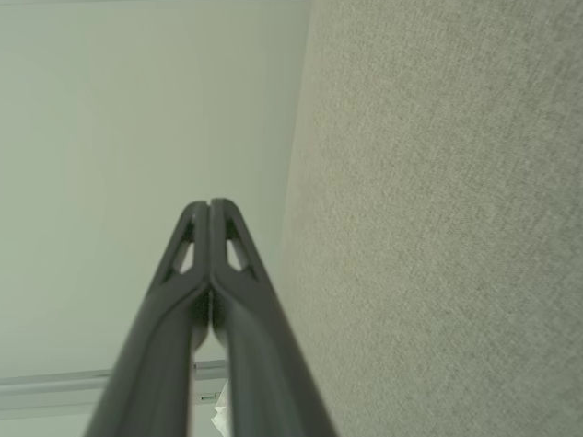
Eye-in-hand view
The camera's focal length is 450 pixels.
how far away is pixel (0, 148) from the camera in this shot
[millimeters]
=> 728 millimeters
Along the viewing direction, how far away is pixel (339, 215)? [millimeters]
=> 353 millimeters
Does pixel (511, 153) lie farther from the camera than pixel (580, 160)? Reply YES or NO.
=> YES
